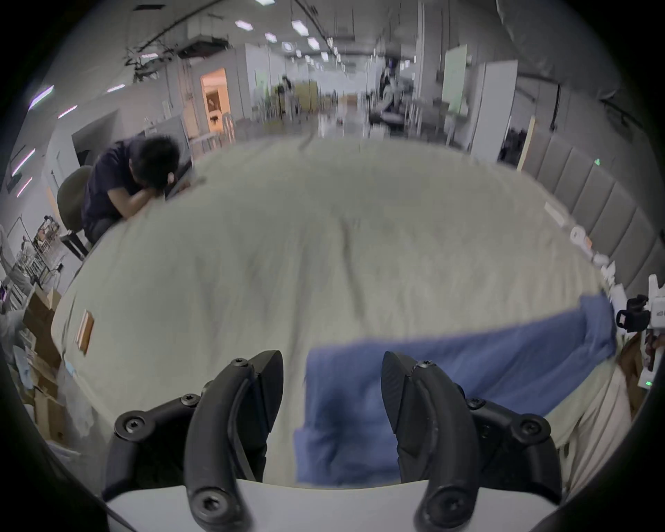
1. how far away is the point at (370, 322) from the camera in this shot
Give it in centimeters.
about 20.5 cm
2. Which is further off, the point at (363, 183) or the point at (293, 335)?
the point at (363, 183)
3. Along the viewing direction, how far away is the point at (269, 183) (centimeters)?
about 43.5 cm
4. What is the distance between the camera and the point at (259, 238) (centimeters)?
about 29.7 cm
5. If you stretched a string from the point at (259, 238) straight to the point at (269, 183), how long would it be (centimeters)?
about 21.3 cm
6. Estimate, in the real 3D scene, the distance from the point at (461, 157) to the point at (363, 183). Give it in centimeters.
about 66.0 cm
